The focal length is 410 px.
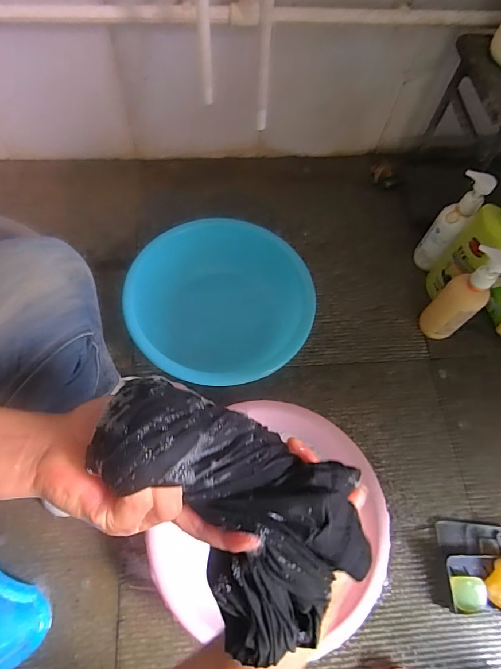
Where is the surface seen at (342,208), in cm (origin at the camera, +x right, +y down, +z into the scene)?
(21.8, -30.0, 99.1)

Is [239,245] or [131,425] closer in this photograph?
[131,425]

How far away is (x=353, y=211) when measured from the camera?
3.227 feet

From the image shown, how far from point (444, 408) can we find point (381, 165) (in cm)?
59.5

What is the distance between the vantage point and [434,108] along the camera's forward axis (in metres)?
0.93

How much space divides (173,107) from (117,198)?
238 mm

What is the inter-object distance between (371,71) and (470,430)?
2.400ft

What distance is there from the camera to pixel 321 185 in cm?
101.4

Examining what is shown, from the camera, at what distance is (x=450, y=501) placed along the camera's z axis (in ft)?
2.34

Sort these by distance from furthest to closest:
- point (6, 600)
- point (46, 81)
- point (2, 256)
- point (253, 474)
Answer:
point (46, 81) > point (6, 600) > point (2, 256) > point (253, 474)

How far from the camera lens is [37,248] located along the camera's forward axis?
14.88 inches

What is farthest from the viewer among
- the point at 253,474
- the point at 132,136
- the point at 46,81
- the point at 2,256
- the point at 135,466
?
the point at 132,136

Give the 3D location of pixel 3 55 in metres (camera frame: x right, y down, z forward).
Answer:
(-0.474, -0.533, 0.784)

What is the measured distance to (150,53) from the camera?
2.566 ft

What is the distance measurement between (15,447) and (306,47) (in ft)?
2.80

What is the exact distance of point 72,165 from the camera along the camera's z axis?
101.6 cm

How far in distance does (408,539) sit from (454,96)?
864mm

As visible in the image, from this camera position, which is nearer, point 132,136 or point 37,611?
point 37,611

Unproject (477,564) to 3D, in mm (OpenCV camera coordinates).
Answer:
(365, 371, 661)

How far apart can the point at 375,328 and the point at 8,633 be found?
30.74 inches

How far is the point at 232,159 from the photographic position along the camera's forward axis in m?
1.04

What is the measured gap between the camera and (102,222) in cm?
94.6

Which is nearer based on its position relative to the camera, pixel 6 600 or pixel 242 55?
pixel 6 600
